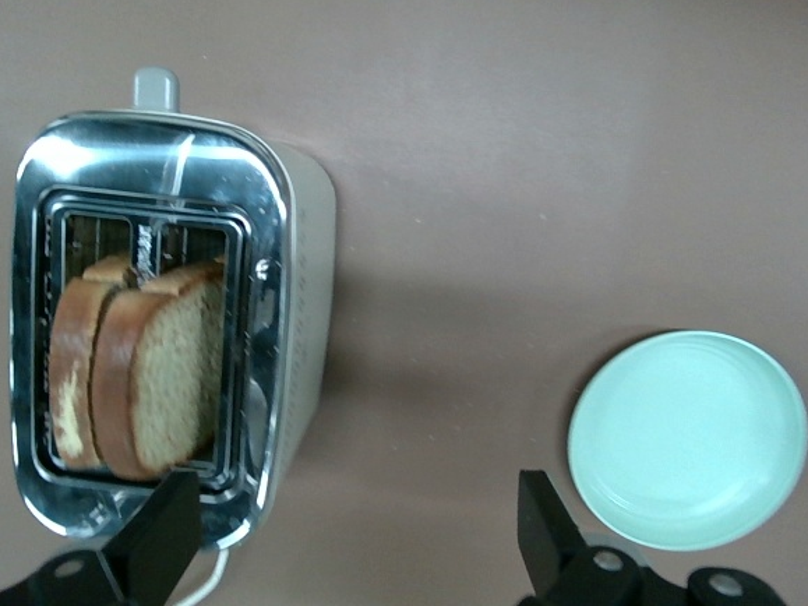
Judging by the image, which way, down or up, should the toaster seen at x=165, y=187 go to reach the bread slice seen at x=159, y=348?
down
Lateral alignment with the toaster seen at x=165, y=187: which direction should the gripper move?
left
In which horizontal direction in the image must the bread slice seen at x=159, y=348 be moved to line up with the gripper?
right
